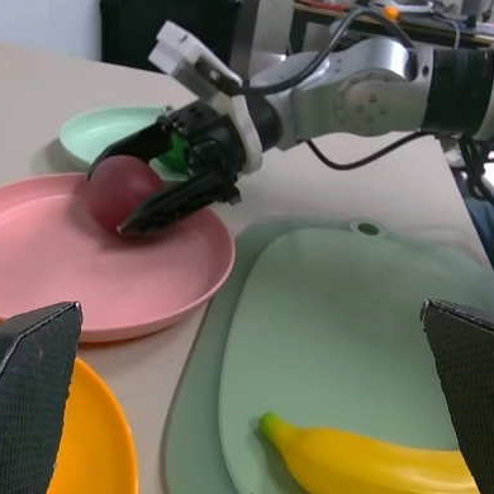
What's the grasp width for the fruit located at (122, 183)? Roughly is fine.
6 centimetres

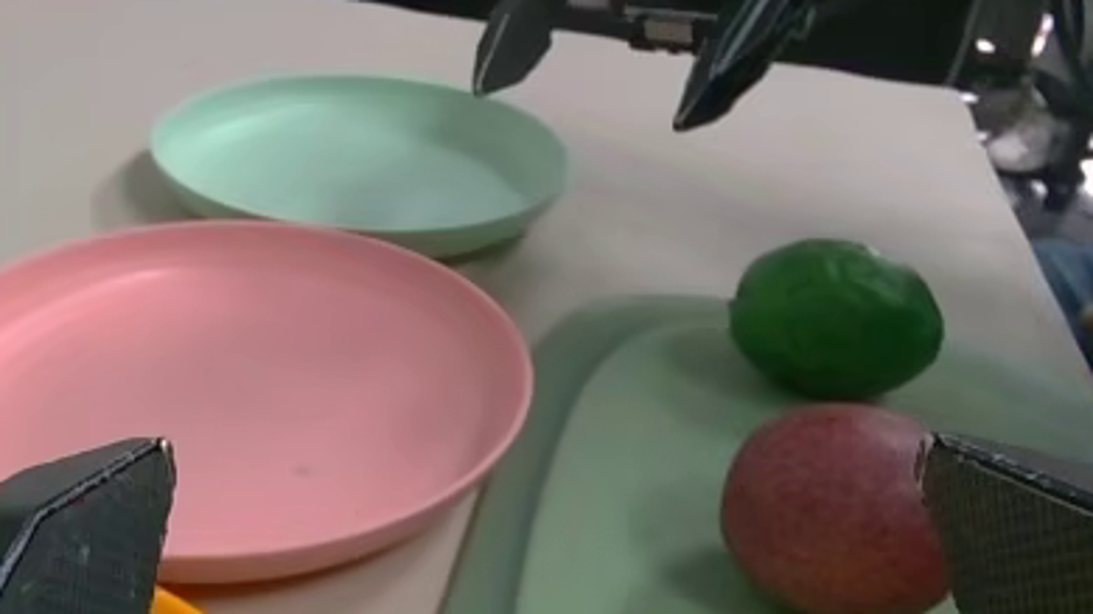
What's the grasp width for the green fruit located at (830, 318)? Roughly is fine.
7 centimetres

